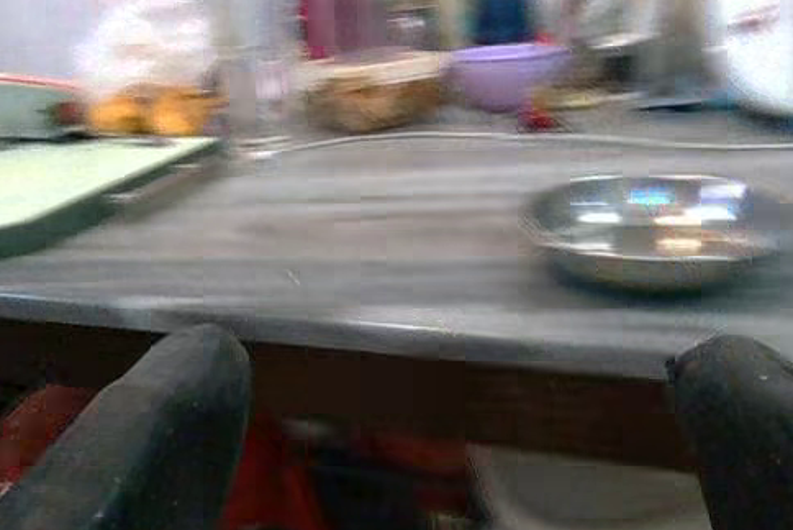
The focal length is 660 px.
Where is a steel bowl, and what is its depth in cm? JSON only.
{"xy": [657, 227], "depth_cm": 34.6}
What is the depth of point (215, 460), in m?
0.083
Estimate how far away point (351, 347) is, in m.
0.308
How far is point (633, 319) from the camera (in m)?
0.273
